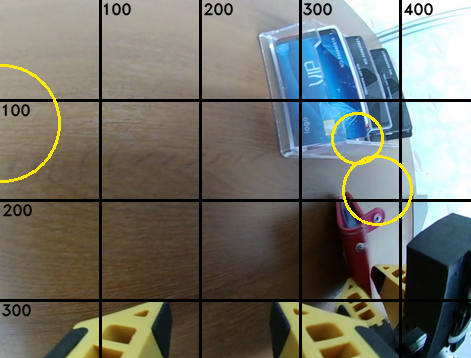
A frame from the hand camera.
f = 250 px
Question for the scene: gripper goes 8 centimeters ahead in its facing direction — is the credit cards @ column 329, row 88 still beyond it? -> yep
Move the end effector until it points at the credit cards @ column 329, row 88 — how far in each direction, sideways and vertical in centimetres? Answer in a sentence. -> Move 7.3 centimeters to the right and 7.4 centimeters up to align with the credit cards @ column 329, row 88.
